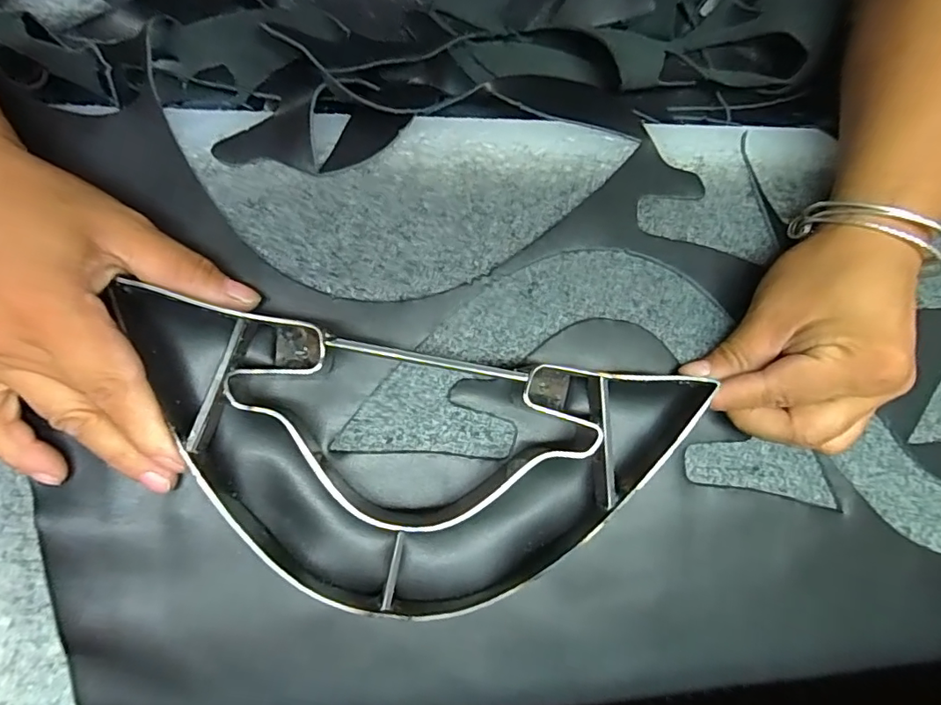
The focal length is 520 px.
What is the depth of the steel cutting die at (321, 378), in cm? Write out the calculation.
Endpoints: (108, 303), (710, 406)
Physical size ≈ 27.4 cm
Size in the image = √((710 - 108)² + (406 - 303)²) = 611 px
Depth = focal length · physical size / size in the image = 520 · 27.4 / 611 = 23.3 cm
